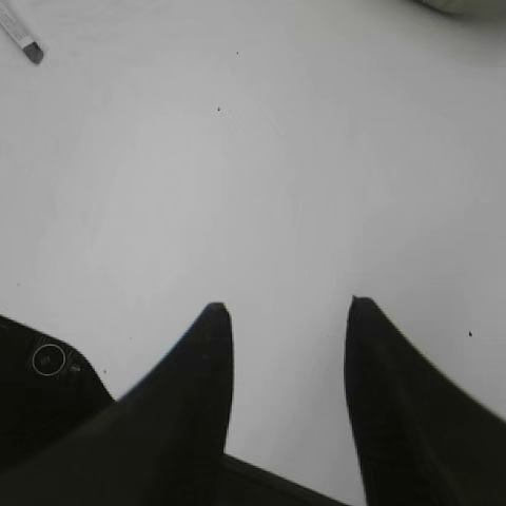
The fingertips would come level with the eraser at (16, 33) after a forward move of 27.6 cm.
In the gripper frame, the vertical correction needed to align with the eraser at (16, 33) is 5.1 cm up.
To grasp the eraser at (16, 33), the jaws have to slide left.
